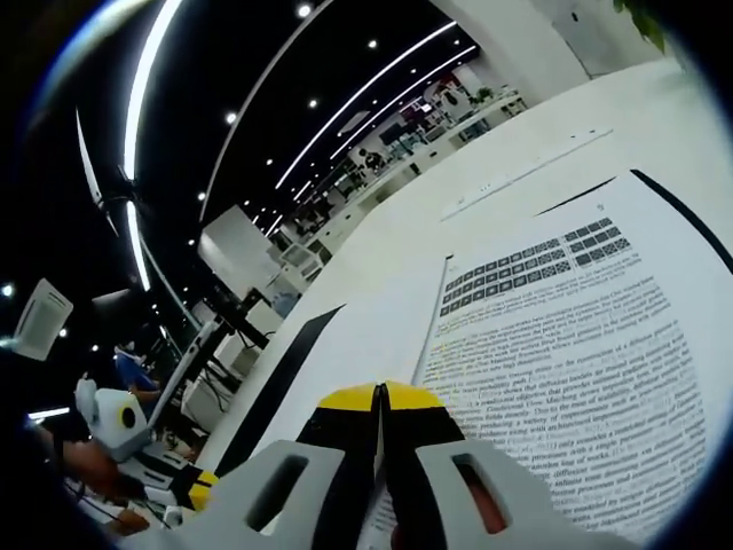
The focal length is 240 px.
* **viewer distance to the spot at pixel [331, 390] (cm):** 19
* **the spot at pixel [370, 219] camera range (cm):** 84
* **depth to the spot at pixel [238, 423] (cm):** 28
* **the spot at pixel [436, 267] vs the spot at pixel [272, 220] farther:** spot at pixel [272, 220]
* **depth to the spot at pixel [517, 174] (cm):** 26
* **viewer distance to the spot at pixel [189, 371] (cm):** 33
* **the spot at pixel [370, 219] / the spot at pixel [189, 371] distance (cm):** 72
